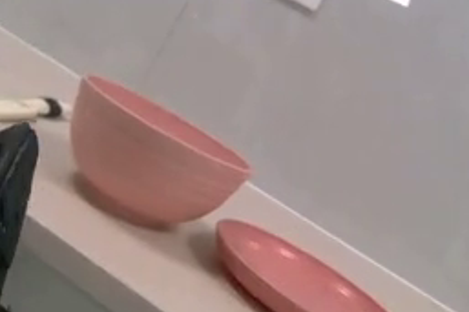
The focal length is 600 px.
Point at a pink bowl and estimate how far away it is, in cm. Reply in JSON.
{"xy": [163, 174], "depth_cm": 38.1}
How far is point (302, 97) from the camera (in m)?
0.883
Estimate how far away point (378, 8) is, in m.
0.837
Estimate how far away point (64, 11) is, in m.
1.023
